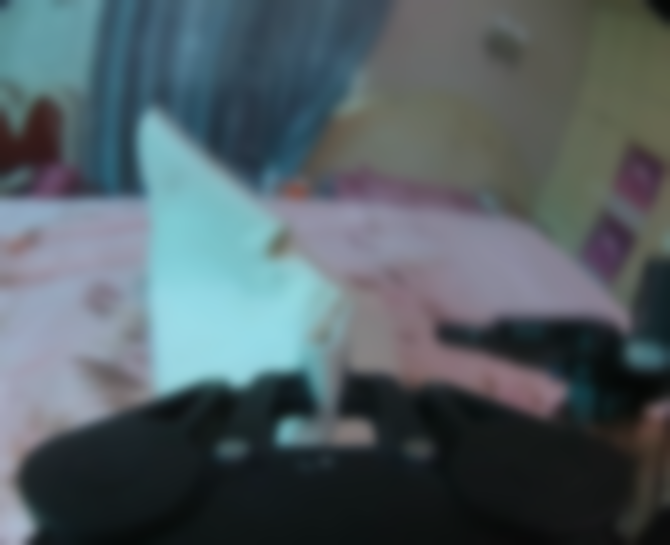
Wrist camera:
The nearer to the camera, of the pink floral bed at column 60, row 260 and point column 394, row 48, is the pink floral bed at column 60, row 260.
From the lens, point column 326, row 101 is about 137 cm away.
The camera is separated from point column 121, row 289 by 28 cm.
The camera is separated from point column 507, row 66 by 151 cm.
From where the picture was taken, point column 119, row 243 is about 34 cm away.
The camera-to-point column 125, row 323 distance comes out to 25 cm.
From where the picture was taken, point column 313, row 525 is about 4 cm away.
